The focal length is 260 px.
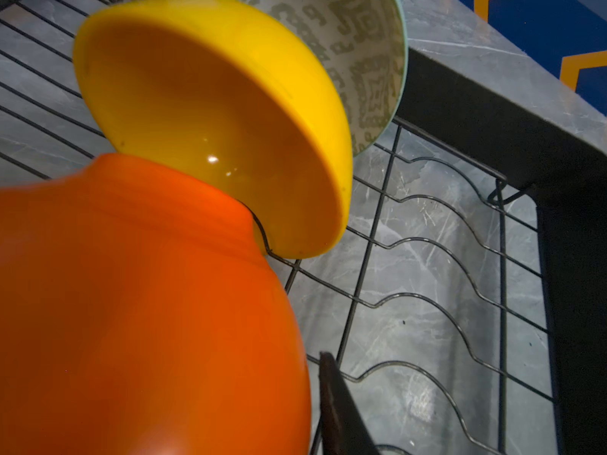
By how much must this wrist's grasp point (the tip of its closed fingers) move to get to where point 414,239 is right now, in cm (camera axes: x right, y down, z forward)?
(8.3, -4.0, 9.6)

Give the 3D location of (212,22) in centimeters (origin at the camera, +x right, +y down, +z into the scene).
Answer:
(-2.3, -4.9, 6.4)

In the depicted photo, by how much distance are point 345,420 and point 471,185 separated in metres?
0.23

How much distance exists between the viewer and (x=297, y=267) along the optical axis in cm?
16.2

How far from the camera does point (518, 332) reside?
0.18 m

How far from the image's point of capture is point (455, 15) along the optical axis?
0.35 m

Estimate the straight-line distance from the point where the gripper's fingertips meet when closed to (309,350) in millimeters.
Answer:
55

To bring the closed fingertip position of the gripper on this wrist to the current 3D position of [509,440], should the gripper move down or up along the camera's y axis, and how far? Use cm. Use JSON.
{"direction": "down", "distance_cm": 7.0}

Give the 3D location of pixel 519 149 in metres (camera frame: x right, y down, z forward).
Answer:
(0.168, -0.057, 0.200)

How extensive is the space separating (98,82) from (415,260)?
19.6 centimetres

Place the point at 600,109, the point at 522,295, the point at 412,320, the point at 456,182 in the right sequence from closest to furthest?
the point at 412,320 → the point at 522,295 → the point at 456,182 → the point at 600,109

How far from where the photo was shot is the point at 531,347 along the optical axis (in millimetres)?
182

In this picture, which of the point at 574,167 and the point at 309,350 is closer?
the point at 309,350

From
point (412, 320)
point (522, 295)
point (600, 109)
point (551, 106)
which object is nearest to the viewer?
point (412, 320)

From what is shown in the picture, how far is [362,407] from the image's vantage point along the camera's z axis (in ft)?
0.23

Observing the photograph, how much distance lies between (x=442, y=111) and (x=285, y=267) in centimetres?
17.0

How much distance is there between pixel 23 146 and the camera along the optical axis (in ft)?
0.48

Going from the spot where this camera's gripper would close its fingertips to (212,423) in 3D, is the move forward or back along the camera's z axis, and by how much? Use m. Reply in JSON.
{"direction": "back", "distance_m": 0.053}

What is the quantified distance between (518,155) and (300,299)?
0.20m

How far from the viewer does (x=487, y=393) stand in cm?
16.4

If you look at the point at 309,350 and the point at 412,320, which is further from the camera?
the point at 412,320

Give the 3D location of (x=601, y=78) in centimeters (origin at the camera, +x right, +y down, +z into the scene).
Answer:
(42.9, -20.0, 37.0)

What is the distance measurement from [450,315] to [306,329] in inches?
3.99

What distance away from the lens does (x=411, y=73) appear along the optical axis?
0.624 feet

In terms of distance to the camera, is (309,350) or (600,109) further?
(600,109)

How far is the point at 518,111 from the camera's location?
0.602ft
